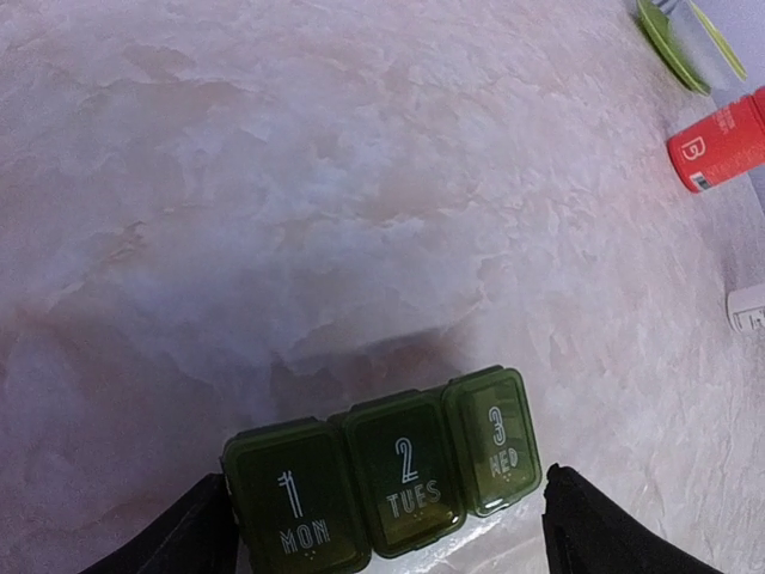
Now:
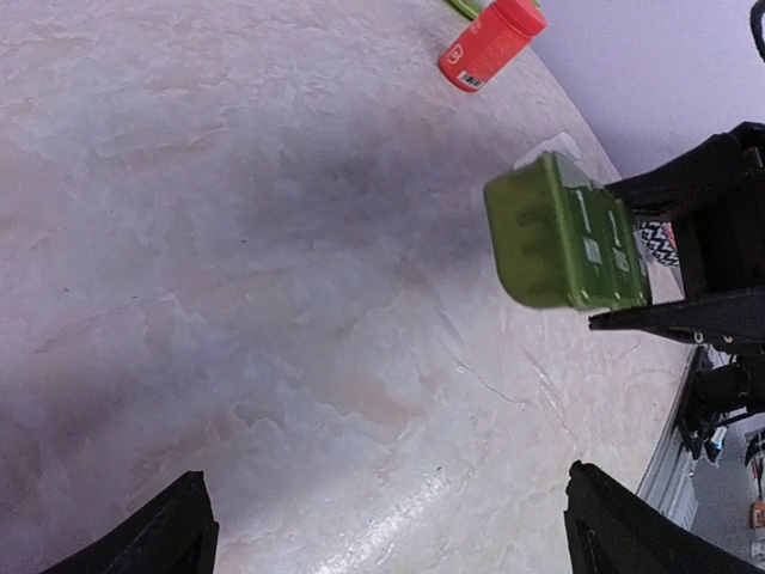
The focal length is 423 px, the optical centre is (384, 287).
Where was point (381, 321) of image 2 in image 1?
hidden
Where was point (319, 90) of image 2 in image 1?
[581, 213]
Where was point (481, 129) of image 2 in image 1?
[705, 250]
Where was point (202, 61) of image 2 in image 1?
[438, 156]
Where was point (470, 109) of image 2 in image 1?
[696, 220]
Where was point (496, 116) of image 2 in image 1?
[713, 225]
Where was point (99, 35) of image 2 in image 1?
[260, 81]
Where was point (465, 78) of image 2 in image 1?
[698, 180]
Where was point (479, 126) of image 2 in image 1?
[704, 245]
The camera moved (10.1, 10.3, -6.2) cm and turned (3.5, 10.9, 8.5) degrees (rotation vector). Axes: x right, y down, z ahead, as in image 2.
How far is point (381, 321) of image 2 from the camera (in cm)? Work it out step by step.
Same point in image 1: hidden, so can't triangulate
Depth by eye ≈ 22.8 cm
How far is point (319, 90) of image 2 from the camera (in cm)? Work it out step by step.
Same point in image 1: (581, 213)
Lens distortion: too large to triangulate
Depth by eye ≈ 27.5 cm
